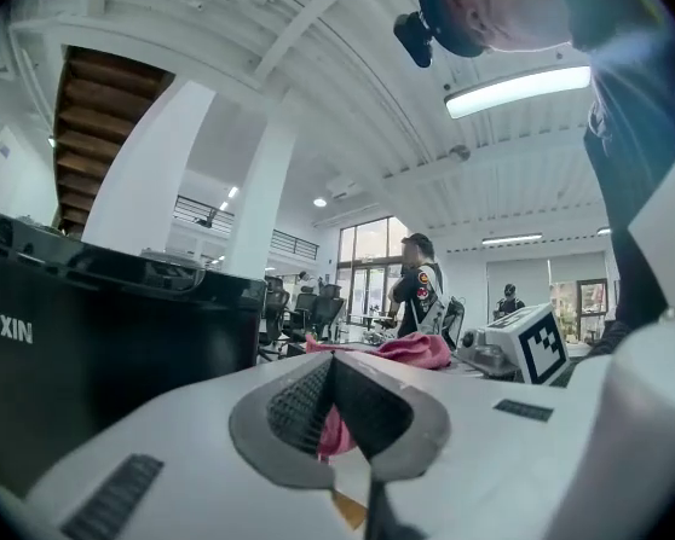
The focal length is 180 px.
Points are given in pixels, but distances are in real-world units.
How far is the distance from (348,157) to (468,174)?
161.2cm

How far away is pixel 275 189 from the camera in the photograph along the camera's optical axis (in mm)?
1105

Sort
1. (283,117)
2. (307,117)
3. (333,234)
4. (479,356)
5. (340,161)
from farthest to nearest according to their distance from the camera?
(333,234), (340,161), (307,117), (283,117), (479,356)

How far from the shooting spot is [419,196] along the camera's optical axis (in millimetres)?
2636

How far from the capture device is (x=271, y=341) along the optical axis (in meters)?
2.075

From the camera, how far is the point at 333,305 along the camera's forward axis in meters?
2.251

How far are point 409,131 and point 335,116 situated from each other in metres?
0.766

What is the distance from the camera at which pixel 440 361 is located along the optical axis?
16.0cm

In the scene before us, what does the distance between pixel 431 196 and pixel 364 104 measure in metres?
1.792

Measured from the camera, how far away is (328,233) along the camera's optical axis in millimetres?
7745

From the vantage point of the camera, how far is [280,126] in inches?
44.27

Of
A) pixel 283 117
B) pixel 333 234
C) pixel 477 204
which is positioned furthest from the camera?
pixel 333 234

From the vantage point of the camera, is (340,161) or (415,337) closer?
(415,337)

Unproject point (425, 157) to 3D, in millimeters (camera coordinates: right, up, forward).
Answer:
(1048, 1321, 1846)

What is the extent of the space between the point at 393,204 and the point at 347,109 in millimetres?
1514

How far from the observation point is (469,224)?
313.4 cm

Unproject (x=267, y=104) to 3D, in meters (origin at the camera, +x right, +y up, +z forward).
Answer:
(-0.561, 1.362, 1.120)

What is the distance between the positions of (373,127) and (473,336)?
6.842 feet

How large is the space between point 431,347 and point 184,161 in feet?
12.488

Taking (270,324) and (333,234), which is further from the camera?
(333,234)

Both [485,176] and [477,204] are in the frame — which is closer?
[485,176]

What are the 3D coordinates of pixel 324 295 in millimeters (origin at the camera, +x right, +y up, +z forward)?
(-150, -305, 2175)

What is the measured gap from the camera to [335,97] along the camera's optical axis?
1.263m
